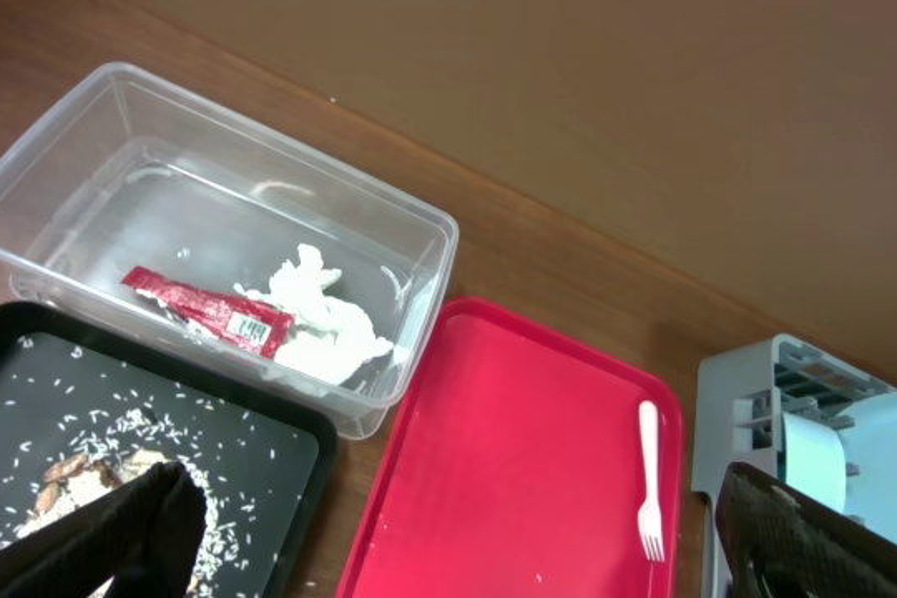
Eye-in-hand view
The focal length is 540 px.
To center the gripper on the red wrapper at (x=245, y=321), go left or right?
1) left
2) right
1
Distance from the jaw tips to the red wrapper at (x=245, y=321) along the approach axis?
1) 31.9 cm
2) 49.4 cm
1
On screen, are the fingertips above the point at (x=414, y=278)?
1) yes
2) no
2
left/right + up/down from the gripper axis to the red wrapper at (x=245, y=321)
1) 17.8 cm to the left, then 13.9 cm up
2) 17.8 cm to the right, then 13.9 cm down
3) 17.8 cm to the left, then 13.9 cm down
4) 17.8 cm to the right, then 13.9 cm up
3
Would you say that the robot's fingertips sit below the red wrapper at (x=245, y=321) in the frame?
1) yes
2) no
1
